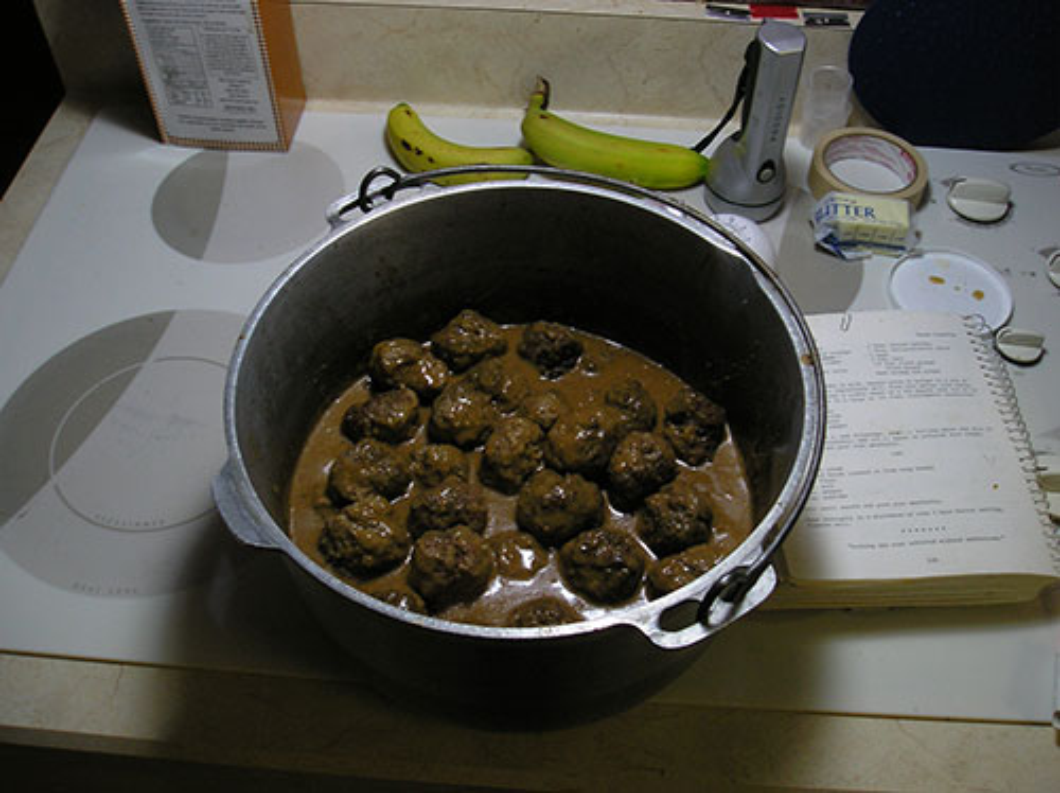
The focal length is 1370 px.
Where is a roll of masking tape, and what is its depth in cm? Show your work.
Location: (868, 166)
Edges: (813, 160), (927, 174)
Apparent size = √((927 - 813)² + (174 - 160)²) = 115 px
Actual size ≈ 8.6 cm
Distance from the camera = focal length · actual size / apparent size = 1370 · 8.6 / 115 = 102.5 cm
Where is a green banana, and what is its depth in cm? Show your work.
Location: (607, 149)
Edges: (522, 124), (702, 179)
Apparent size = √((702 - 522)² + (179 - 124)²) = 188 px
Actual size ≈ 13.9 cm
Distance from the camera = focal length · actual size / apparent size = 1370 · 13.9 / 188 = 101.3 cm
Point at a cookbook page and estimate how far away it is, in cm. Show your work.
Location: (914, 459)
Edges: (891, 312), (933, 575)
Apparent size = √((933 - 891)² + (575 - 312)²) = 266 px
Actual size ≈ 16.0 cm
Distance from the camera = focal length · actual size / apparent size = 1370 · 16.0 / 266 = 82.4 cm
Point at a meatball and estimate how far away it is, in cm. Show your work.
Location: (363, 539)
Edges: (321, 537), (410, 543)
Apparent size = √((410 - 321)² + (543 - 537)²) = 89 px
Actual size ≈ 5.0 cm
Distance from the camera = focal length · actual size / apparent size = 1370 · 5.0 / 89 = 77.0 cm
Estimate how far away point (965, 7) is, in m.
0.984
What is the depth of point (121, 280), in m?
0.968
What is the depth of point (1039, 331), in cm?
93.7
